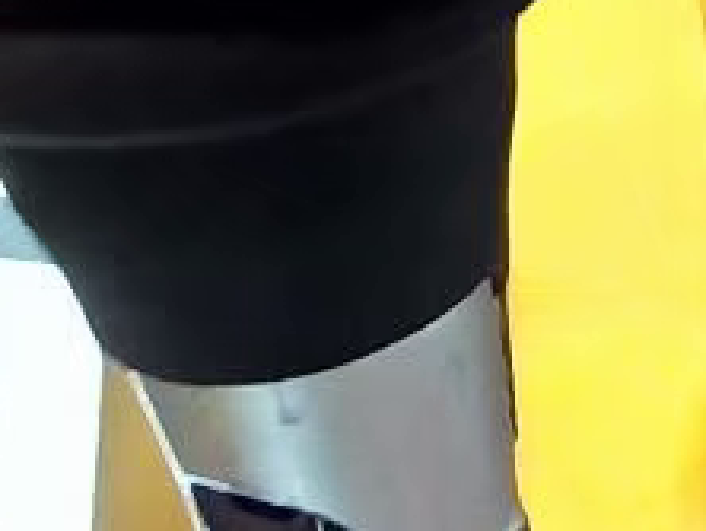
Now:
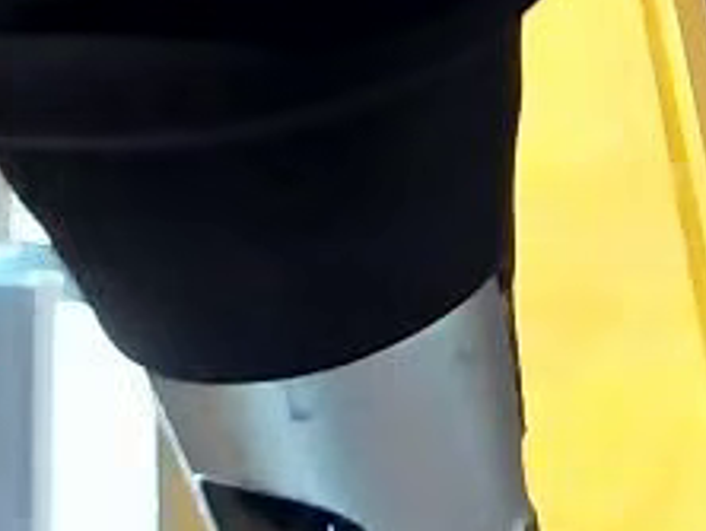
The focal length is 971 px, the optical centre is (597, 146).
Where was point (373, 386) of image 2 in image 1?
on the gripper
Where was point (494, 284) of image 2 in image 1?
on the gripper
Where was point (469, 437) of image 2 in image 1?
on the gripper
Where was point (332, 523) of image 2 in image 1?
on the gripper
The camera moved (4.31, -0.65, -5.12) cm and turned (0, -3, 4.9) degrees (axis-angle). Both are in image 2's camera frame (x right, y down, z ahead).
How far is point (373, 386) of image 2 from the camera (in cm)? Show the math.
Same point in image 1: it moves with the camera, so can't triangulate
Estimated depth ≈ 6.0 cm
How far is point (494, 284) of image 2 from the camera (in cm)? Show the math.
Same point in image 1: it moves with the camera, so can't triangulate
Estimated depth ≈ 6.4 cm
